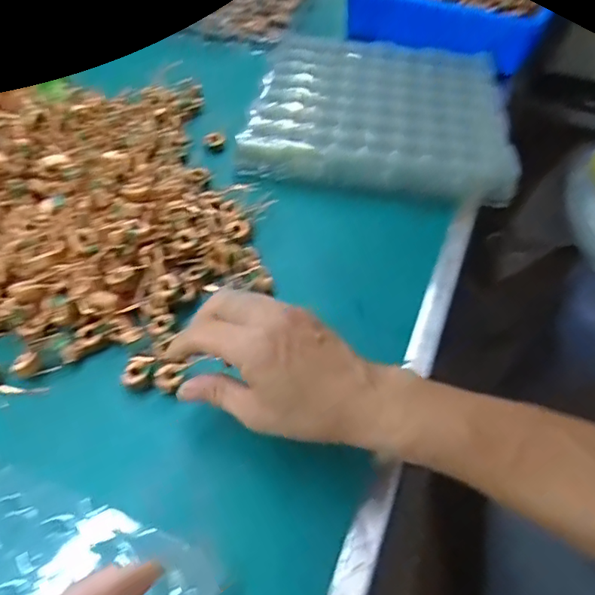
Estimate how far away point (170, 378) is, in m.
0.387
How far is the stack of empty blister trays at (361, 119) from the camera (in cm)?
64.0
